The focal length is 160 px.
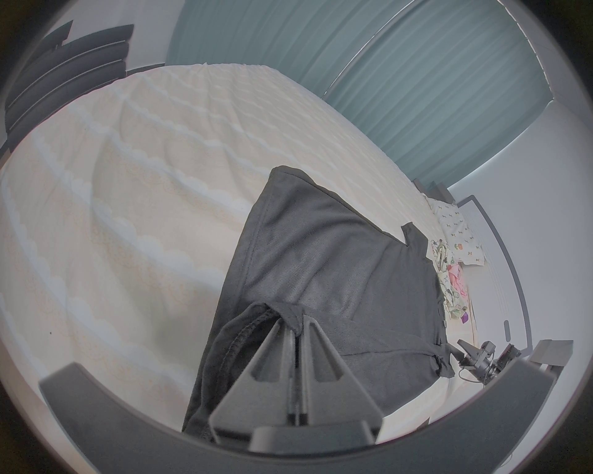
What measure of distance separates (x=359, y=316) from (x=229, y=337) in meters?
0.149

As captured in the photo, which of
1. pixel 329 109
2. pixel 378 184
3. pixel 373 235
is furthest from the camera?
pixel 329 109

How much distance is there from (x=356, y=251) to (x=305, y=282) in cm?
10.8

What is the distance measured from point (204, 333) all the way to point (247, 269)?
0.062 meters

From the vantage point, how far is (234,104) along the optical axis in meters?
0.267

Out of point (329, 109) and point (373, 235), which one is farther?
point (329, 109)

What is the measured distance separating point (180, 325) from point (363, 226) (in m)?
0.282

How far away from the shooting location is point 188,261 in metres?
0.114

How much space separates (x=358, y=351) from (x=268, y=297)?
0.373 ft

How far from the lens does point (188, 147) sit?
16.3cm

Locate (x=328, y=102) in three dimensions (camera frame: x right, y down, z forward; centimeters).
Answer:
(26.8, -112.7, 108.7)

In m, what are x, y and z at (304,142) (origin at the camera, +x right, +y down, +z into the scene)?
(0.019, -0.210, 0.325)

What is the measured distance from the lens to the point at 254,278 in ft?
0.437

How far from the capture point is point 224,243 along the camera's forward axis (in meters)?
0.137

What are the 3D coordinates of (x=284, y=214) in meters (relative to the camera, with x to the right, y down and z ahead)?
(-0.013, -0.025, 0.181)

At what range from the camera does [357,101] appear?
102.2 cm

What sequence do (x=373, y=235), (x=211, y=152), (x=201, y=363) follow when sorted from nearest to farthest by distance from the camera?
(x=201, y=363), (x=211, y=152), (x=373, y=235)

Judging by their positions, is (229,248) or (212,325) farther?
(229,248)

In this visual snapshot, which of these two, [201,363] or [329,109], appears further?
[329,109]

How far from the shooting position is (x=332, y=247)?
198 millimetres

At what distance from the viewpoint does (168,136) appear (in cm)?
15.4

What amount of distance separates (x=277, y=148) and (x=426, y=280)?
48.4 cm

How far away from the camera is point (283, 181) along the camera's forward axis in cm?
19.4
